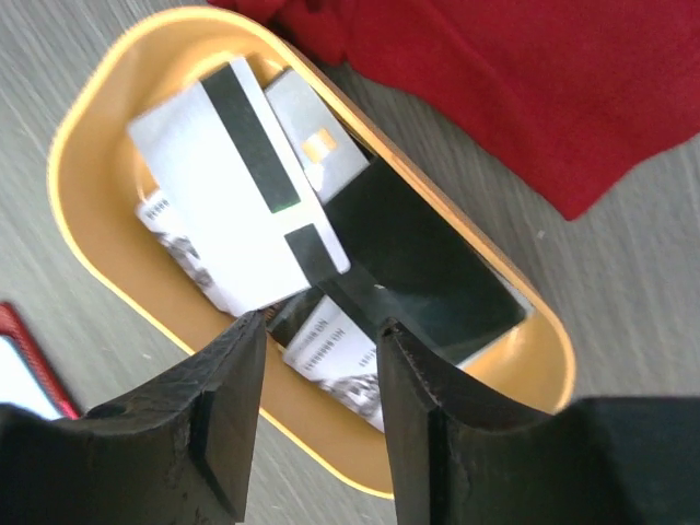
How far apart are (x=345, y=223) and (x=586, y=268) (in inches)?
3.85

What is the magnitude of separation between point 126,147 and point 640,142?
0.18 meters

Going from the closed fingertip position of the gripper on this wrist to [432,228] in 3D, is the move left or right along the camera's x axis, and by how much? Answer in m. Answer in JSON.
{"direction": "right", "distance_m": 0.040}

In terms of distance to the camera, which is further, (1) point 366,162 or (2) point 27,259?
(2) point 27,259

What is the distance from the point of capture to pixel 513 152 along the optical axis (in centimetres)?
16.8

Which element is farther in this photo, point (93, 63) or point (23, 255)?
point (23, 255)

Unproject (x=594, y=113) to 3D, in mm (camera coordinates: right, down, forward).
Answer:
(83, -51, 165)

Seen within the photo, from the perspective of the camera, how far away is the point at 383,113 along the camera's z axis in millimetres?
178

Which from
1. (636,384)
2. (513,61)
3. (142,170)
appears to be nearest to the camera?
(513,61)

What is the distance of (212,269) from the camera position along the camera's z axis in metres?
0.19

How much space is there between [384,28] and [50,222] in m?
0.16

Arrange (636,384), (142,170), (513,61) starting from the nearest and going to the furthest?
(513,61) < (142,170) < (636,384)

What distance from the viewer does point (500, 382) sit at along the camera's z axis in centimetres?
19.5

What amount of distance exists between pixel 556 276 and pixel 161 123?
0.16 m

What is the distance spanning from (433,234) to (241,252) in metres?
0.07

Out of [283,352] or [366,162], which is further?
[283,352]

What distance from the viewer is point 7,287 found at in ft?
0.72

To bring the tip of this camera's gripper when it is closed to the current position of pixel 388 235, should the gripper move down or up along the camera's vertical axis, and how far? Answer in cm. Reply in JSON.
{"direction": "up", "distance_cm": 3.0}

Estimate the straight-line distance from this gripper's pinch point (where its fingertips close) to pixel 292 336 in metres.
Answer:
0.05

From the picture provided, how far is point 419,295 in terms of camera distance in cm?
18.4

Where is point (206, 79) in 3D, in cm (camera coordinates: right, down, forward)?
(-5.1, -6.4, 16.5)

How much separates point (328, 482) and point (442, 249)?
0.462ft

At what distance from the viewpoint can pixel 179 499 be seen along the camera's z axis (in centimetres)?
6.3

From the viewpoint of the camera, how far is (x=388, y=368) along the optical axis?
0.381 feet

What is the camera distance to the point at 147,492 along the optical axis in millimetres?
55

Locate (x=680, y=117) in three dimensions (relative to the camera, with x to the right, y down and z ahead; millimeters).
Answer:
(106, -47, 156)

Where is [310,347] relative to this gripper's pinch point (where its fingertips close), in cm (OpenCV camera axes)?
(-0.7, 1.5, 4.8)
